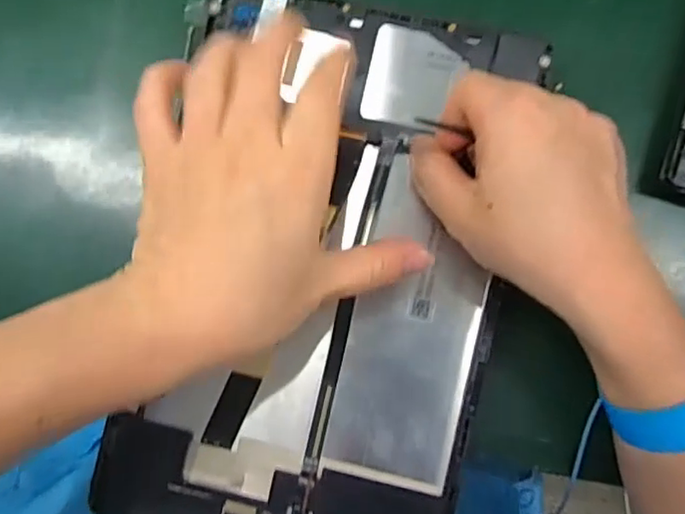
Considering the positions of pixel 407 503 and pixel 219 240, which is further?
pixel 407 503

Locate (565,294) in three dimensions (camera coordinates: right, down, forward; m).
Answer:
(0.075, 0.013, 0.207)

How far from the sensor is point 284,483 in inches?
9.83

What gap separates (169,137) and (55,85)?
15.8cm

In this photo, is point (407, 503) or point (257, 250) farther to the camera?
point (407, 503)

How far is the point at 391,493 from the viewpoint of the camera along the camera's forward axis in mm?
251

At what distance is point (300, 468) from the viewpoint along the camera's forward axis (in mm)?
251

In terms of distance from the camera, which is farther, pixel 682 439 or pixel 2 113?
pixel 2 113

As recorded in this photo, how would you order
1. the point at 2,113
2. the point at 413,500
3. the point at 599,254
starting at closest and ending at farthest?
1. the point at 599,254
2. the point at 413,500
3. the point at 2,113

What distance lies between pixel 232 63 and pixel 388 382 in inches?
5.64

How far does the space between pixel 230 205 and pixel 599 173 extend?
0.413 ft

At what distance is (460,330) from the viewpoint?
256 mm

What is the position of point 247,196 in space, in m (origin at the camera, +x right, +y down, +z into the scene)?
(-0.028, -0.018, 0.181)

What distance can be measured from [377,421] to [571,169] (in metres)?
0.127

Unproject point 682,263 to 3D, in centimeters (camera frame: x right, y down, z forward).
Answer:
(15.5, 0.3, 28.0)

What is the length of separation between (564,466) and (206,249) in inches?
7.65

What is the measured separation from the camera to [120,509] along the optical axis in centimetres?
24.9

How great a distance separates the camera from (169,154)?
19.4 centimetres

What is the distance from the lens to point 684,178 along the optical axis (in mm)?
266

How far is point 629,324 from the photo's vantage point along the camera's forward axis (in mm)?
208

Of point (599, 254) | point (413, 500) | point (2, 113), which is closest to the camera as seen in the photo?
point (599, 254)

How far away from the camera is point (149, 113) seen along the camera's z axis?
0.198 m

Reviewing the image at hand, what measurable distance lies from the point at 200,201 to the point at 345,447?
0.128 m
